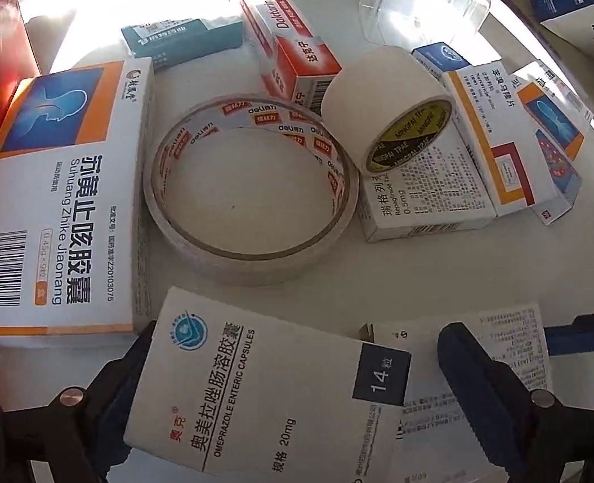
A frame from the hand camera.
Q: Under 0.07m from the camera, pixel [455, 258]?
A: No
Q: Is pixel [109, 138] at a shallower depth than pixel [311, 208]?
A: Yes
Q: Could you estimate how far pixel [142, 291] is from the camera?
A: 0.113m
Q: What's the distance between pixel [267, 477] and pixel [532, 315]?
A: 0.131m
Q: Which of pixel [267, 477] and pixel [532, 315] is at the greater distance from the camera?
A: Pixel [532, 315]
